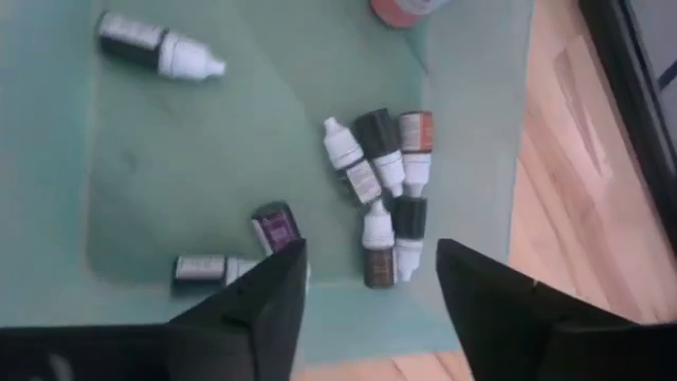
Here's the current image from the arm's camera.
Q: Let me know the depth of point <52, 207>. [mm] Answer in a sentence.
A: The range from the camera to point <52, 207> is 147 millimeters.
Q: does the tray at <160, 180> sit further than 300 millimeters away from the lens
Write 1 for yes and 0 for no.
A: 0
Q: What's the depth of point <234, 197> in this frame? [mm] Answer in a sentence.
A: Point <234, 197> has a depth from the camera of 174 millimeters.
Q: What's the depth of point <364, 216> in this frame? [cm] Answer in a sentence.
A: The z-distance from the camera to point <364, 216> is 19.3 centimeters.
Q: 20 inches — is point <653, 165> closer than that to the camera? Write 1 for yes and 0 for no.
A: 1
